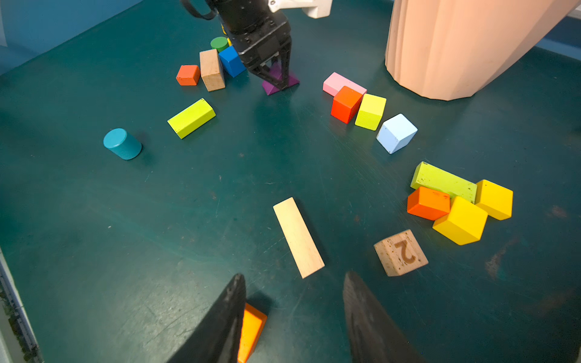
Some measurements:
Let me know whether the wooden plank seen at (298, 237) exceeds 40 mm in width. Return a boolean.
False
Guess how far the mat seen at (220, 188) is from the lens. A rough figure will do.
The depth is 261 mm.
what is distance of the blue block seen at (231, 61) to the camera
A rough figure will do.
335 mm from the camera.
